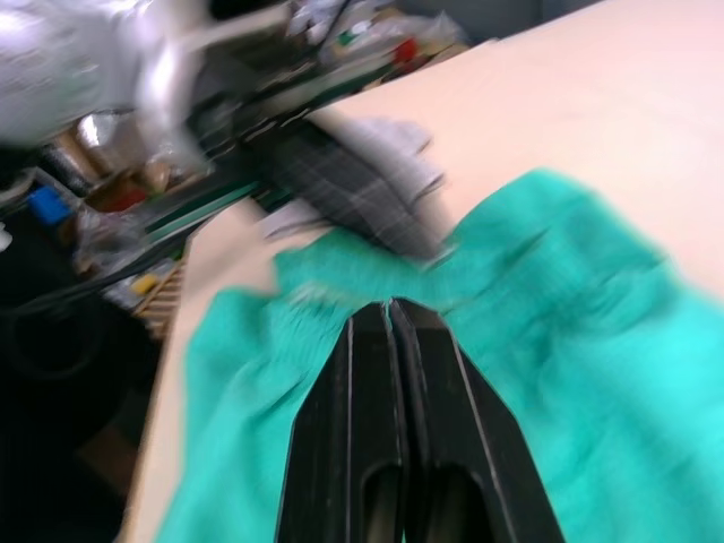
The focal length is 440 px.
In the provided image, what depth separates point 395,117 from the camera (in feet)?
1.57

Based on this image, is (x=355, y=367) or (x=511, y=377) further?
(x=511, y=377)

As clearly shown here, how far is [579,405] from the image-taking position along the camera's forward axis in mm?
152

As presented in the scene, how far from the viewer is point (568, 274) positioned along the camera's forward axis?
181 millimetres

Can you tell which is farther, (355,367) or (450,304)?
(450,304)

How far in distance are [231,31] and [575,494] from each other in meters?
0.18

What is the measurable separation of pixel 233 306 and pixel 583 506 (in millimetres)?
169

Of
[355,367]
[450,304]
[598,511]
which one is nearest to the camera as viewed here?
[355,367]

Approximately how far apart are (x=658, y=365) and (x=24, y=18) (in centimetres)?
26.0

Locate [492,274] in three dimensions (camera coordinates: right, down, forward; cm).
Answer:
(5.9, 0.3, 19.9)

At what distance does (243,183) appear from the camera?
0.15 meters

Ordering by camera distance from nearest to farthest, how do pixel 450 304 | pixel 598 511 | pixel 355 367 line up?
pixel 355 367, pixel 598 511, pixel 450 304

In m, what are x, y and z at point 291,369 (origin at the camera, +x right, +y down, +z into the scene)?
(-0.032, 0.045, 0.198)

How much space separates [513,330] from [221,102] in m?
0.14

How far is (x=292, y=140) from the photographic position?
0.468ft

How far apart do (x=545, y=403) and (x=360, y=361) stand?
0.12 metres

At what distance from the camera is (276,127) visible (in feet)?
0.47

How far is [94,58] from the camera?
174mm

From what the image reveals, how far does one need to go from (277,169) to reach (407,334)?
0.283 ft

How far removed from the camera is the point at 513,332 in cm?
18.2

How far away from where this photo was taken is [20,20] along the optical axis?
0.17 m

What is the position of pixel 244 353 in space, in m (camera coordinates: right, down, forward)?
(-0.055, 0.040, 0.209)

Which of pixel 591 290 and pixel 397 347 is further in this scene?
pixel 591 290
